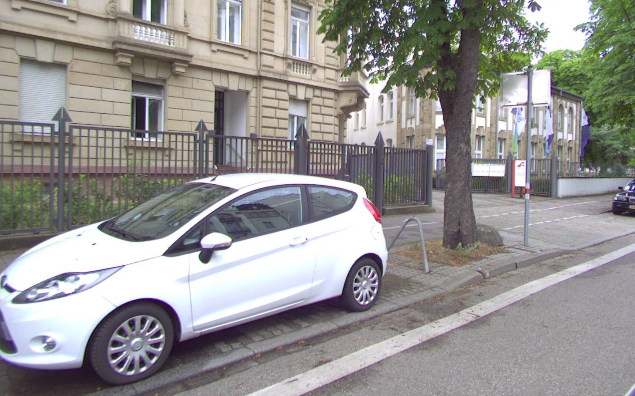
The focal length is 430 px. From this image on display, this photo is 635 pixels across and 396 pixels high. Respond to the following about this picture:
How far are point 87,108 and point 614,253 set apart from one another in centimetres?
1354

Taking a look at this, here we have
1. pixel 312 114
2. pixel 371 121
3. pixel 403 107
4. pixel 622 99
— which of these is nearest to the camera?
pixel 312 114

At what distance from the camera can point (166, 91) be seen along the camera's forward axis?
1411cm

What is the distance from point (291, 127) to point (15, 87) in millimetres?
9961

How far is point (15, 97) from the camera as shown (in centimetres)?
1132

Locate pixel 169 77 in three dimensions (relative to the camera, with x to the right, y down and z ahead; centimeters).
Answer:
(-496, -387, 1412)

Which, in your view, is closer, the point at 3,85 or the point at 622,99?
the point at 3,85

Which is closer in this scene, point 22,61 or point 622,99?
point 22,61

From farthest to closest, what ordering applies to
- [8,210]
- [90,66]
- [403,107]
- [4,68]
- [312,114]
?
[403,107], [312,114], [90,66], [4,68], [8,210]

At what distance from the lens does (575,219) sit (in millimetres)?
13689

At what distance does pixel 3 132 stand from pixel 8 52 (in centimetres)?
207

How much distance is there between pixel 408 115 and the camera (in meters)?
30.1

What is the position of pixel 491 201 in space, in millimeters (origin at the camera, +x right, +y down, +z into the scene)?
(7196, 96, 18209)

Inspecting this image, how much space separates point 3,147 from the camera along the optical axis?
11.2 m

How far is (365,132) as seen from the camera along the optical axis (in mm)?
38473

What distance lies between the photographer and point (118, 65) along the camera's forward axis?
13034mm

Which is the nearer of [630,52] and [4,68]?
[4,68]

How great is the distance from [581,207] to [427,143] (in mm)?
7671

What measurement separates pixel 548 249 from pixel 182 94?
11699mm

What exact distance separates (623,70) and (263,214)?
22153 mm

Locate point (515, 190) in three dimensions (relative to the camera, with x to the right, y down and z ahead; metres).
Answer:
(9.35, -0.38, 20.82)

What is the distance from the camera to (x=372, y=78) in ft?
37.6

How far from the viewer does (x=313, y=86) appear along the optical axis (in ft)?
59.5
